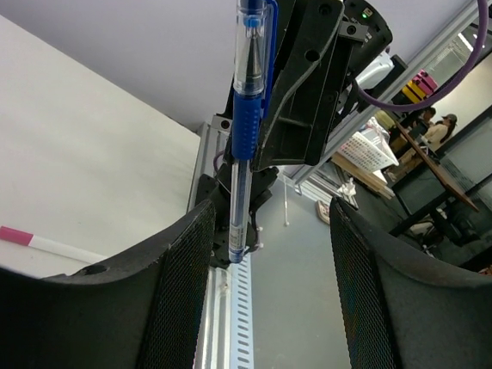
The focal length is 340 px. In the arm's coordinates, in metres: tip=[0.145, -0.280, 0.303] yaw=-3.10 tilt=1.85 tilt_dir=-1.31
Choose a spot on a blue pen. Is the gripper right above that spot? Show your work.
Blue pen: at (257, 7)
Where the gripper would land: below the picture
Offset right in the picture ≈ -0.052 m
Offset up in the picture ≈ -0.012 m (measured parallel to the ground, though from here the point appears above the landing spot)
Picture right, in the arm's axes = (cos(yaw), sin(yaw)) = (cos(-3.10), sin(-3.10)) = (-0.999, -0.042)
Picture up, in the arm's axes = (-sin(yaw), cos(yaw)) = (0.042, -0.999)
Move = offset right × picture right + offset up × picture up = -0.052 × (-0.999, -0.042) + (-0.012) × (0.042, -0.999) = (0.051, 0.014) m
Target = tip + move = (0.145, -0.280) + (0.051, 0.014) = (0.196, -0.266) m
Distance to move = √(0.051² + 0.014²) = 0.053 m
Lined up (within 0.02 m)? 0.053 ≥ 0.02, so no
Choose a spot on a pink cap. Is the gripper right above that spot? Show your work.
Pink cap: at (5, 233)
Where the gripper would land: below the picture
Offset right in the picture ≈ -0.133 m
Offset up in the picture ≈ 0.145 m
Picture right, in the arm's axes = (cos(yaw), sin(yaw)) = (cos(-3.10), sin(-3.10)) = (-0.999, -0.042)
Picture up, in the arm's axes = (-sin(yaw), cos(yaw)) = (0.042, -0.999)
Move = offset right × picture right + offset up × picture up = -0.133 × (-0.999, -0.042) + 0.145 × (0.042, -0.999) = (0.139, -0.139) m
Target = tip + move = (0.145, -0.280) + (0.139, -0.139) = (0.284, -0.419) m
Distance to move = √(0.139² + (-0.139)²) = 0.197 m
Lined up (within 0.02 m)? 0.197 ≥ 0.02, so no
